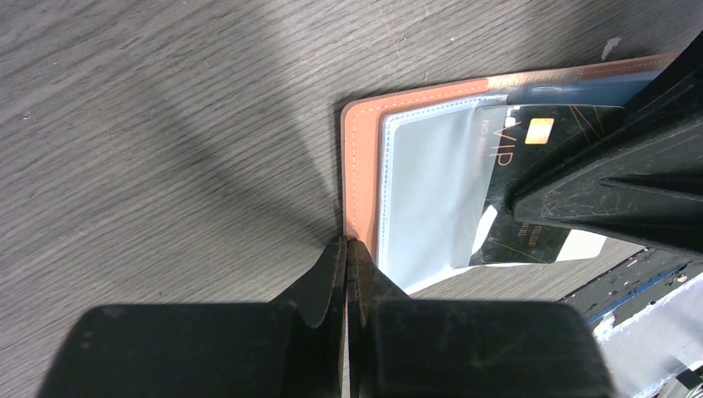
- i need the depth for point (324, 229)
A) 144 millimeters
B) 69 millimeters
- A) 144 millimeters
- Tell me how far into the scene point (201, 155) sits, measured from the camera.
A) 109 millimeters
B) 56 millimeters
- A) 109 millimeters
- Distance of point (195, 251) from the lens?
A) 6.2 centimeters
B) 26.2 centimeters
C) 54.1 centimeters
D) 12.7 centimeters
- D) 12.7 centimeters
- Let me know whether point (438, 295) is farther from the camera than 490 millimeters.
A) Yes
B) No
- B) No
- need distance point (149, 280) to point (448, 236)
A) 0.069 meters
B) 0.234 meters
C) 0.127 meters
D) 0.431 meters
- C) 0.127 meters
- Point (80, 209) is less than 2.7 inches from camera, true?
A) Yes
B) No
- B) No
